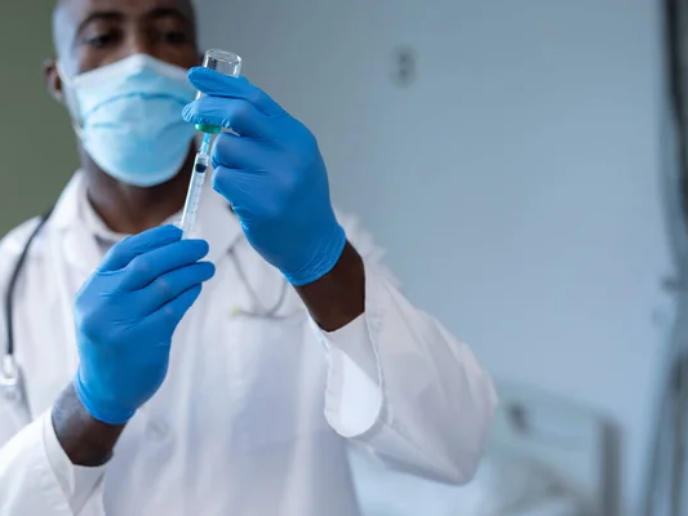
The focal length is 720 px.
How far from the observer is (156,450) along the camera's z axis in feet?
2.97

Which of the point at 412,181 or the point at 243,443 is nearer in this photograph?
the point at 243,443

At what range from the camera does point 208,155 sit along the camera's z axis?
30.2 inches

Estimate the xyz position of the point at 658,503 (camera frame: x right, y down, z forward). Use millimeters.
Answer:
(749, 585, 1730)

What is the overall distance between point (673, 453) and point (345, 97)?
1.53 metres

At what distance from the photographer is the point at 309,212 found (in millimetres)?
743

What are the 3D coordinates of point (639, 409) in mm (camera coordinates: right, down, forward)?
(772, 396, 1902)

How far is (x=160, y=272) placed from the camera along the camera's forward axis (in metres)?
0.74

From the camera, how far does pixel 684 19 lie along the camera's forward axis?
1634 mm

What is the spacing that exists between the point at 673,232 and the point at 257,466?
4.02 ft

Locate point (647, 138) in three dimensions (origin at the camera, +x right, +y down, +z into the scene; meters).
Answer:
(0.76, -0.30, 1.83)

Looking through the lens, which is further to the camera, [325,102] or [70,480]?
[325,102]

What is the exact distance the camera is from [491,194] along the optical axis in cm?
216

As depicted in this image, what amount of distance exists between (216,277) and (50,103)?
1.64 m

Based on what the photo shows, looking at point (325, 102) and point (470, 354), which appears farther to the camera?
point (325, 102)

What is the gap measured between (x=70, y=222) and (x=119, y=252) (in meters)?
0.30

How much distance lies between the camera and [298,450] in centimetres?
95

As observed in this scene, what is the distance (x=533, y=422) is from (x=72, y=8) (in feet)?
5.38

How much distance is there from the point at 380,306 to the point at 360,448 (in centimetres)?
22

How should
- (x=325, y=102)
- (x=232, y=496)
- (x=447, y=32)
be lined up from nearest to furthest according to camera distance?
(x=232, y=496) → (x=447, y=32) → (x=325, y=102)

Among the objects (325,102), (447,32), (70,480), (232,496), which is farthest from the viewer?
(325,102)

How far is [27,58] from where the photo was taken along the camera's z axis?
2.27m

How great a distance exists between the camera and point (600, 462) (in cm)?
189
